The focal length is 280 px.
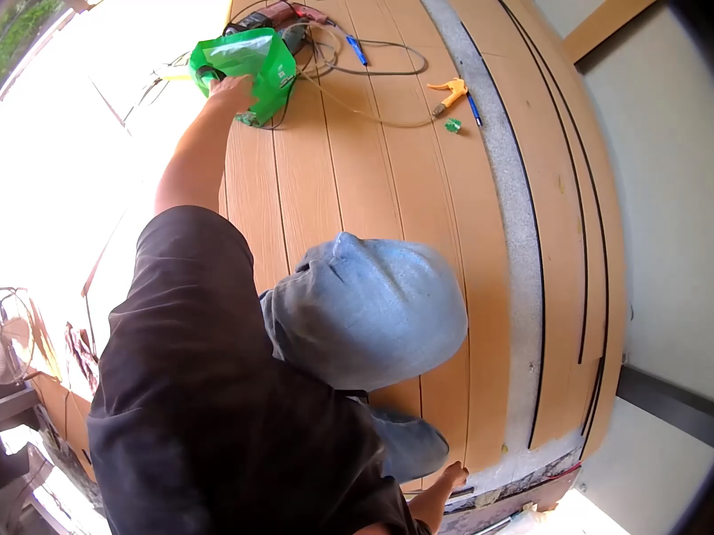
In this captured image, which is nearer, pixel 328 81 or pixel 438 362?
pixel 438 362

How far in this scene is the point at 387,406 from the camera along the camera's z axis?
0.720 metres

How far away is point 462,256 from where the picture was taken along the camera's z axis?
2.353ft

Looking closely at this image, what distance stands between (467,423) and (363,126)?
966 millimetres

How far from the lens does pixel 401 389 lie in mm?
722

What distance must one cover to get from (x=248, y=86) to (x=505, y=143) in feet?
2.507

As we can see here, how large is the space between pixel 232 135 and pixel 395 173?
485 millimetres

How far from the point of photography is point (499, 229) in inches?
28.27

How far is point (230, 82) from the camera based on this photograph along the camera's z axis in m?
0.402

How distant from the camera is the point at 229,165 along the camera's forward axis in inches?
26.88

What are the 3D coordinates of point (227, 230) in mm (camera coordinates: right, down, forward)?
(-126, -36, 248)

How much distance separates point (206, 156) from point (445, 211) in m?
0.598

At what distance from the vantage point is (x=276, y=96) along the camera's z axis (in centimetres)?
61.4

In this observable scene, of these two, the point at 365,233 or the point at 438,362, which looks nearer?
the point at 438,362

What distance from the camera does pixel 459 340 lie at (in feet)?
0.783

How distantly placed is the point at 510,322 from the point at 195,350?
84.3cm

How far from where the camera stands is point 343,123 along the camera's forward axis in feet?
2.292

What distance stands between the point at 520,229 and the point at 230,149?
90.5 cm

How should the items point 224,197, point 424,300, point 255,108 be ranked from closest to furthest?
1. point 424,300
2. point 255,108
3. point 224,197

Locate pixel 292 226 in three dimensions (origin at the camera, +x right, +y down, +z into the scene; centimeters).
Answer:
(-16.5, -10.7, 69.4)

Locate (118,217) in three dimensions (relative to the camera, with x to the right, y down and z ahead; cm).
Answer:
(-81.0, -17.7, 66.8)

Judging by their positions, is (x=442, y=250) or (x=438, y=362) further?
(x=442, y=250)

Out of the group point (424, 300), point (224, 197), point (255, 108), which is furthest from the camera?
point (224, 197)
